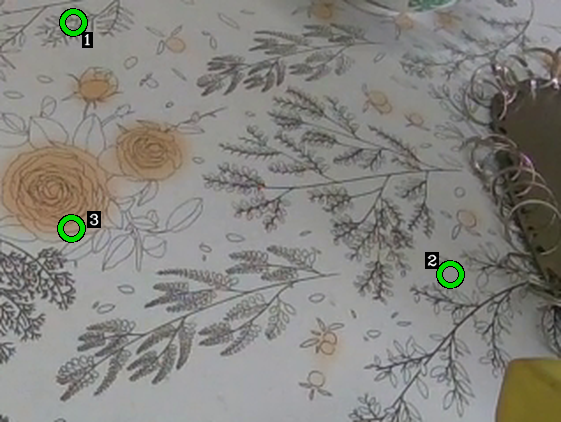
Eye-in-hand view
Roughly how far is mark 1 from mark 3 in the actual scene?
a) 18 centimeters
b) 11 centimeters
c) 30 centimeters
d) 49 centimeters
b
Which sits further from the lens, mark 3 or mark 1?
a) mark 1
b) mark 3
a
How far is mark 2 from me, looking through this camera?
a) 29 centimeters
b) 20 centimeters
a
